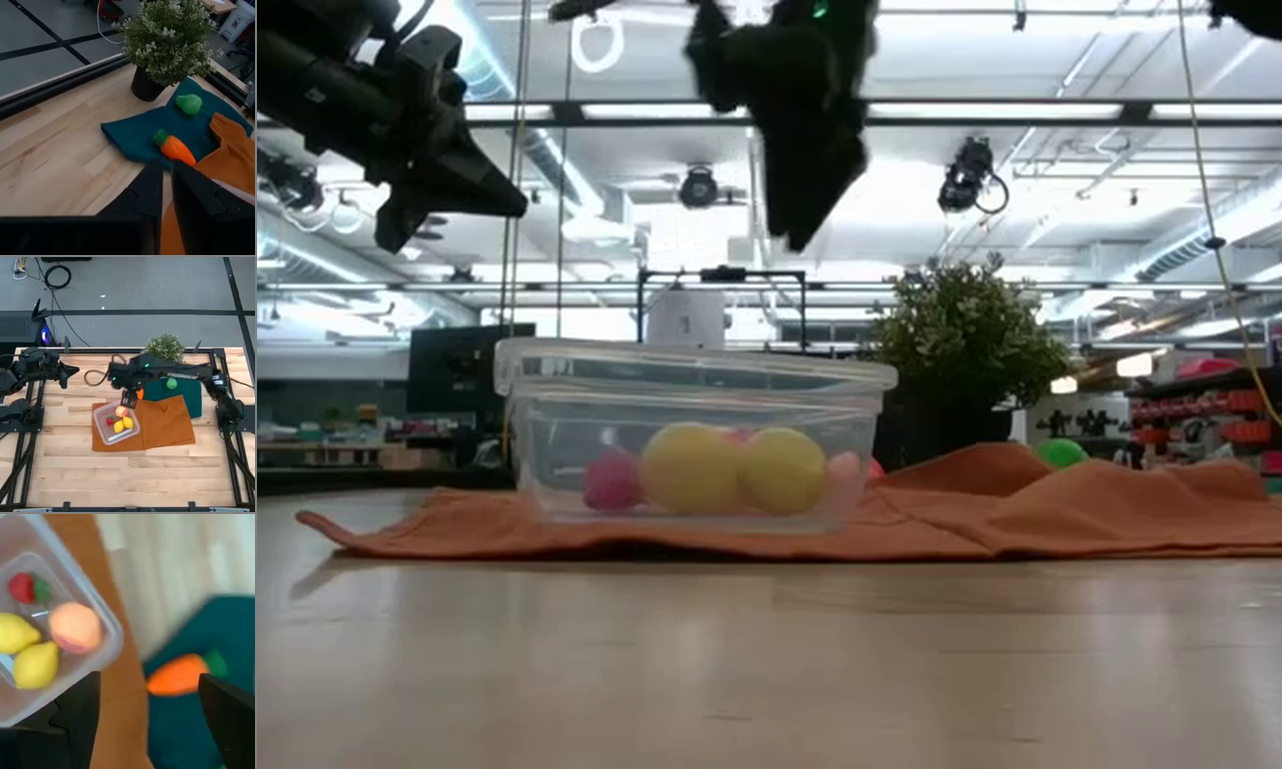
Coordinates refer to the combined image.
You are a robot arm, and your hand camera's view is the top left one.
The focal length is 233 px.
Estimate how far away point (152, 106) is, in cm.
51.8
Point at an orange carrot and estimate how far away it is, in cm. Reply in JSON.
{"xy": [175, 149], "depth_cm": 40.7}
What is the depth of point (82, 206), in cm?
30.9
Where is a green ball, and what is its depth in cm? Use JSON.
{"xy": [188, 104], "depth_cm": 52.4}
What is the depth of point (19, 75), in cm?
165.2
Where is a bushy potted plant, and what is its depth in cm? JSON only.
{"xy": [166, 40], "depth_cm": 39.0}
